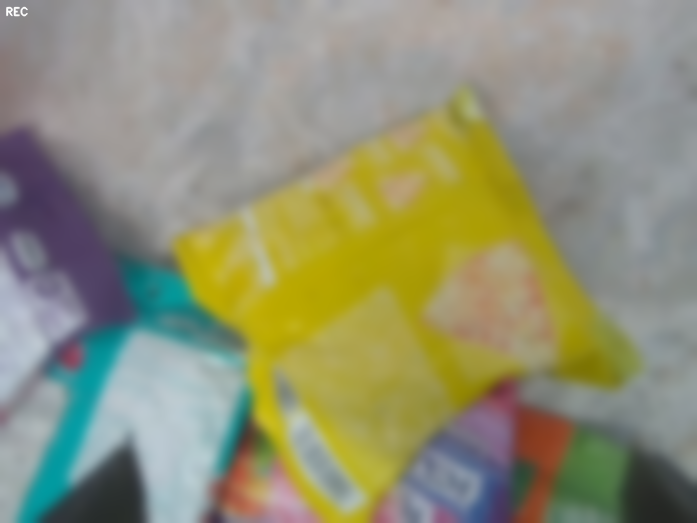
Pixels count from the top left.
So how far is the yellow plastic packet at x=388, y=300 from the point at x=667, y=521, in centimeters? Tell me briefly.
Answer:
Around 9.7 cm.
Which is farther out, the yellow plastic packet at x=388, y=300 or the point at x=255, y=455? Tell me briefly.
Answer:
I'd go with the point at x=255, y=455.
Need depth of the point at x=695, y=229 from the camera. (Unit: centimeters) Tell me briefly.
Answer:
Estimated at 19.9 cm.
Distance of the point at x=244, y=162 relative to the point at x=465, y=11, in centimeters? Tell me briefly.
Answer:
Roughly 13.0 cm in a straight line.
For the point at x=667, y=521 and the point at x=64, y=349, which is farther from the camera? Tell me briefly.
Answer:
The point at x=64, y=349 is more distant.
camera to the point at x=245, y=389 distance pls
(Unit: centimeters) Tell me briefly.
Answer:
The point at x=245, y=389 sits about 21.3 cm away.
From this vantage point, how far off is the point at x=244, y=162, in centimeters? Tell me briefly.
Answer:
Looks like 25.8 cm.
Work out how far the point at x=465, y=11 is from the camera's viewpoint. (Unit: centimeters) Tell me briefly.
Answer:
That's 23.5 cm.
